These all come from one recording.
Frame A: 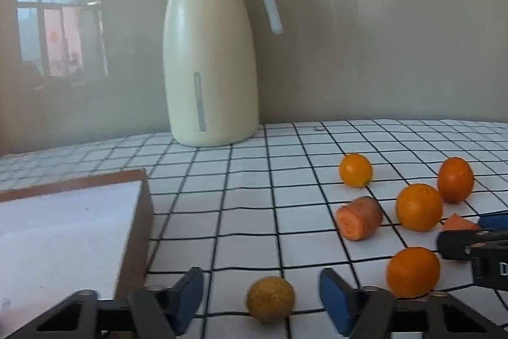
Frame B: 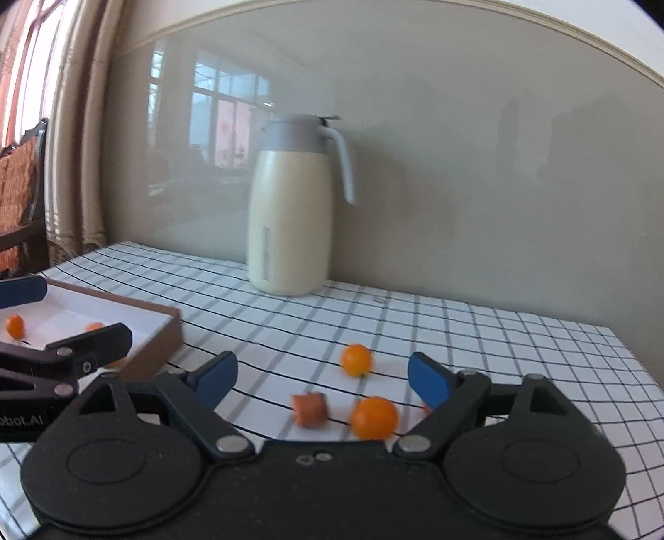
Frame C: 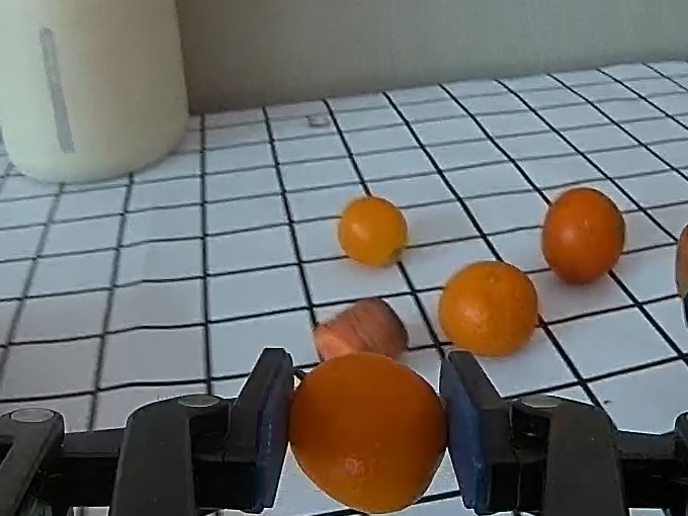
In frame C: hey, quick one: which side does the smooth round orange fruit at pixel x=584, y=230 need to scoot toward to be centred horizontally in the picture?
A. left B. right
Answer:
A.
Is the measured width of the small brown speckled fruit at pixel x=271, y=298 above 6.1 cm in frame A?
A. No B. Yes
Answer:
A.
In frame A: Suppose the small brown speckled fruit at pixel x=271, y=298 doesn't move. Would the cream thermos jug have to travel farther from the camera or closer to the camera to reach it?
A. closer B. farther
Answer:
A.
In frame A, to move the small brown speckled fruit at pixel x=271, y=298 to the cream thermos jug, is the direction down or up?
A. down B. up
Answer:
B.
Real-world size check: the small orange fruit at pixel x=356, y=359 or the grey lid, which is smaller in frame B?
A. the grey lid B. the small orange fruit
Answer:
B.
